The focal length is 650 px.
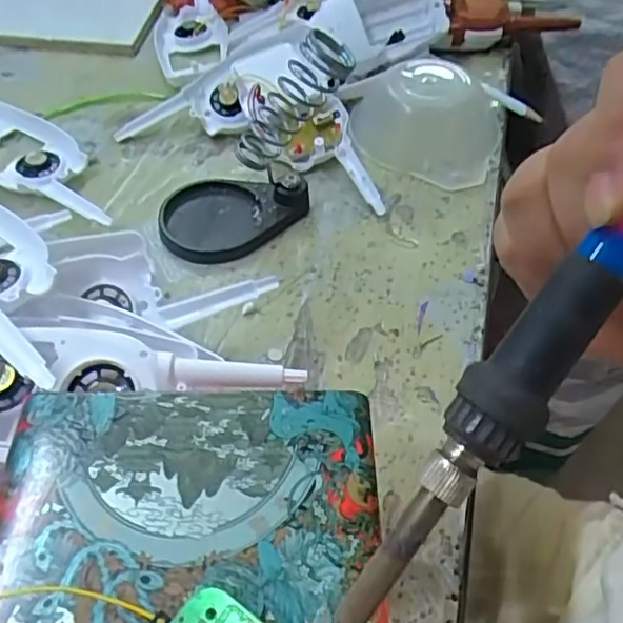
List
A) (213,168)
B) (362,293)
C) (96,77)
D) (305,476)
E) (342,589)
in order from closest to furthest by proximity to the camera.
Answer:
(342,589), (305,476), (362,293), (213,168), (96,77)

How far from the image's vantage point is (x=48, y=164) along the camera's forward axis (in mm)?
443

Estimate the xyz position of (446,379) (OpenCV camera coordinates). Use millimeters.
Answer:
(71, 36, 341)

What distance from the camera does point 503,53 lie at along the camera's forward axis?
21.87 inches

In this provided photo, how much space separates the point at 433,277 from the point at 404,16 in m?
0.25

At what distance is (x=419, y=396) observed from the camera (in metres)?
0.33

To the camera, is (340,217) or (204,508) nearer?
(204,508)

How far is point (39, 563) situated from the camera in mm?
188

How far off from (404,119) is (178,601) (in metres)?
0.36

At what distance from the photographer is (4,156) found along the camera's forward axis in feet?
1.54

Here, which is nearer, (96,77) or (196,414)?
(196,414)

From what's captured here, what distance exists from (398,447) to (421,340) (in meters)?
0.07

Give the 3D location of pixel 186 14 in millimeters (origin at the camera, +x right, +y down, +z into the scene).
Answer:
(-109, -261, 573)

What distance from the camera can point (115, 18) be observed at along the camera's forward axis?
2.093 ft

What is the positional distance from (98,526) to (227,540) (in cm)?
3.8

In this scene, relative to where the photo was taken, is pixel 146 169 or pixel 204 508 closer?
pixel 204 508

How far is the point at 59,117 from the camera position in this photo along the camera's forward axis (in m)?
0.49

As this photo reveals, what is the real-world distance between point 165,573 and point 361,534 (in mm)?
57

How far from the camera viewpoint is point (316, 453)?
21.0 cm

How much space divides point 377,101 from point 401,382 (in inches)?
9.67

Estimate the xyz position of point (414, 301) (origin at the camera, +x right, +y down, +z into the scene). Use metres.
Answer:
(0.059, -0.006, 0.375)

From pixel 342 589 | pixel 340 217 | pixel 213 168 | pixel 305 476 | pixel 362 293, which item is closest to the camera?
pixel 342 589

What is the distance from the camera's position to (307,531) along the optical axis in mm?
194
